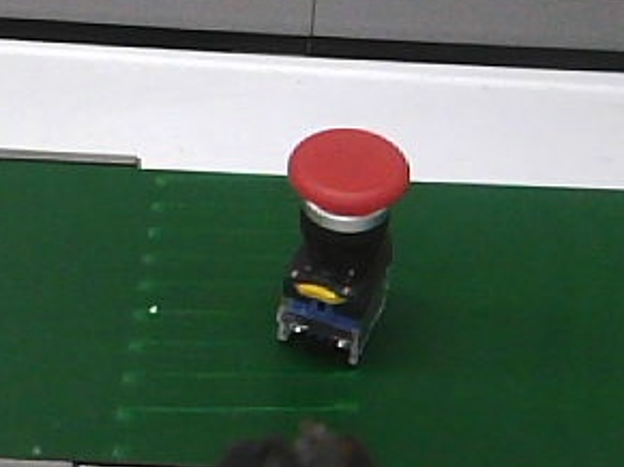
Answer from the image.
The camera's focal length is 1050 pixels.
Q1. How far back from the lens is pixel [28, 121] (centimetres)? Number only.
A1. 56.4

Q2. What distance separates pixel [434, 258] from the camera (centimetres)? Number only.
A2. 40.4

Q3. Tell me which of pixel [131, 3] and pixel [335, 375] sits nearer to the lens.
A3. pixel [335, 375]

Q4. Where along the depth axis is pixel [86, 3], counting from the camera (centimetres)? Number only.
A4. 61.1

